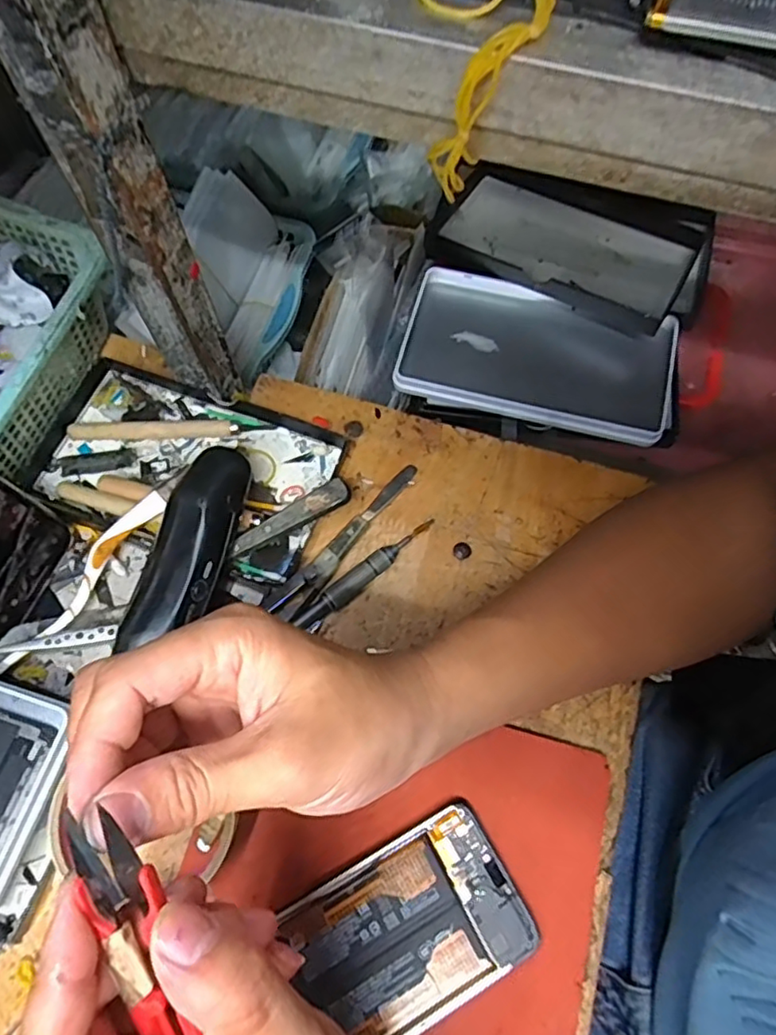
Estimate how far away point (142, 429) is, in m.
0.399
